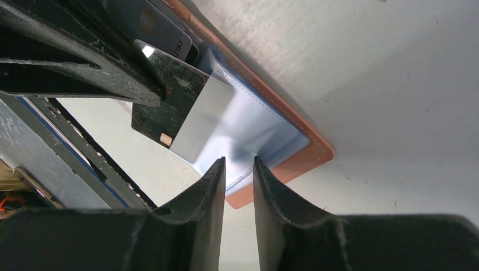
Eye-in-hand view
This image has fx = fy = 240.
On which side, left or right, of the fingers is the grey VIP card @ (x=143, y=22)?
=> left
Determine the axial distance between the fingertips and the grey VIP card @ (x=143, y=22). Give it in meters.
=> 0.045 meters
